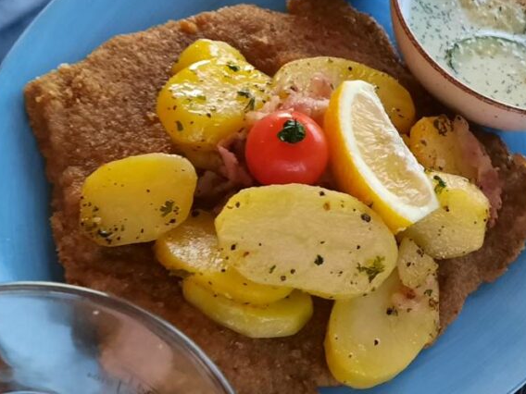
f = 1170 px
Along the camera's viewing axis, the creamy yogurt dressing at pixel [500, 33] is 51.4 cm out.
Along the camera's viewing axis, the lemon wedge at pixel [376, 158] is 44.1 cm out.
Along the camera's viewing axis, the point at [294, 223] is 41.9 cm out.
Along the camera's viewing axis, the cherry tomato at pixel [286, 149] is 42.8 cm out.
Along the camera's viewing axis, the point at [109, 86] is 47.0 cm out.
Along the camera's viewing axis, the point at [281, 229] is 41.8 cm out.
